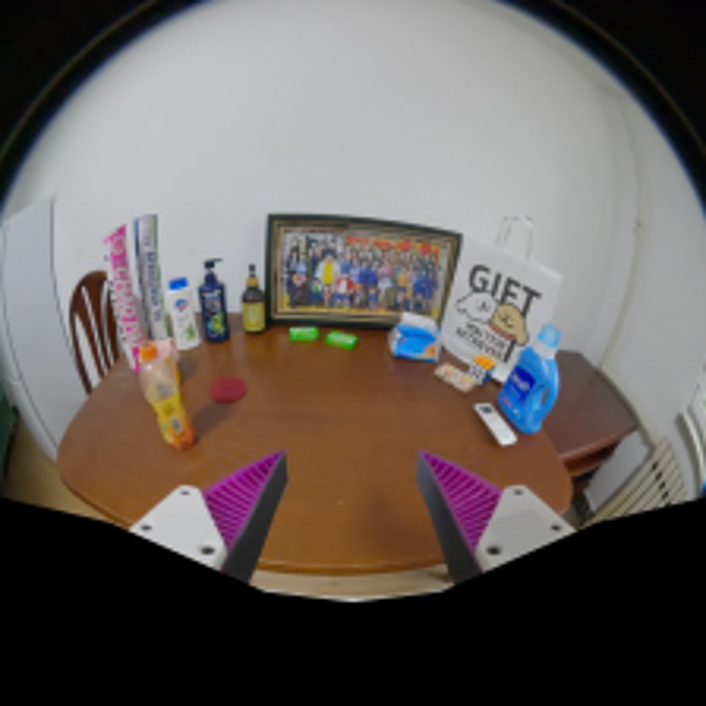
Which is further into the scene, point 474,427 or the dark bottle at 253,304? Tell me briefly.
Looks like the dark bottle at 253,304.
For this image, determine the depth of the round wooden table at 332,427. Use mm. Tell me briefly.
About 525 mm.
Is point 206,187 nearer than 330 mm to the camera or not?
no
